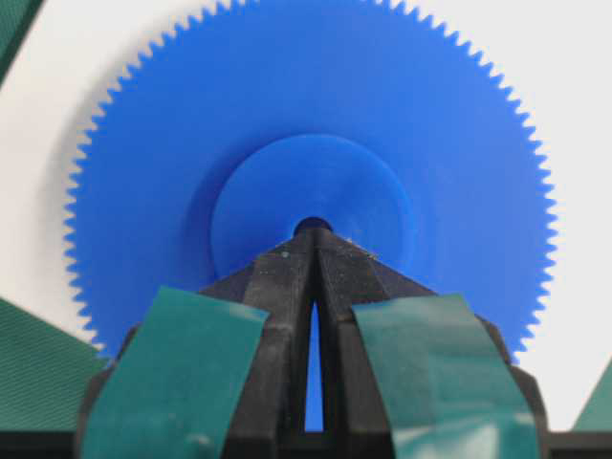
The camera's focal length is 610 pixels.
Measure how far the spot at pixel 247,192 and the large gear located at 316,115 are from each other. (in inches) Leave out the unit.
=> 1.3
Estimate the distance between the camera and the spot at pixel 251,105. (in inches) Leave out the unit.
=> 7.4
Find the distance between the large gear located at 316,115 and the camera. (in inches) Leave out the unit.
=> 7.4
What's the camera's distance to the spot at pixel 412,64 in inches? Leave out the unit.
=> 7.4
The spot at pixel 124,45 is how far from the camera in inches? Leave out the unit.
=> 7.8
